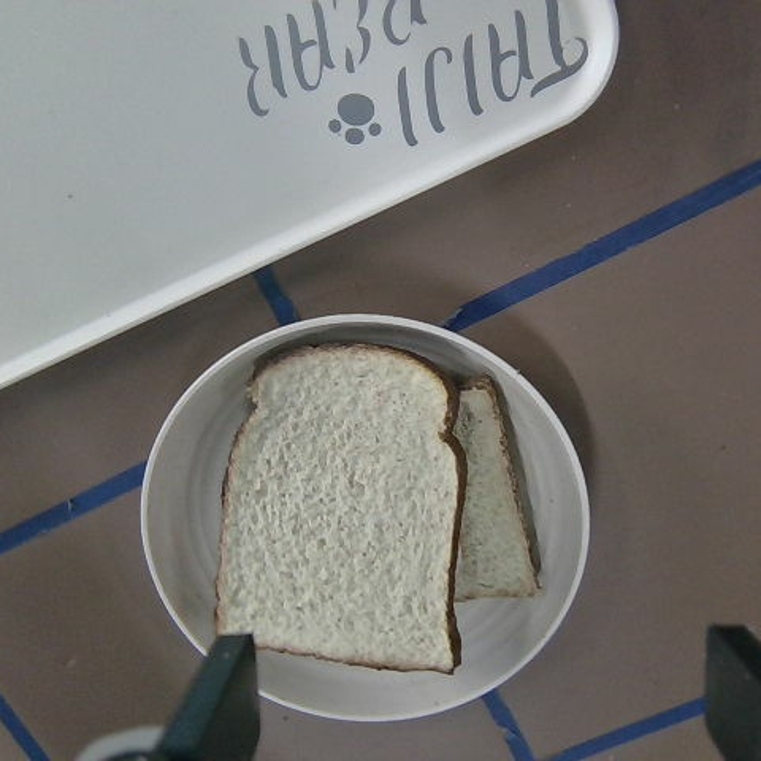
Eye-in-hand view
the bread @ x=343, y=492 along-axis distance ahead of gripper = 15 cm
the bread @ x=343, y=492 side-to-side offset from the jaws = left: 5 cm
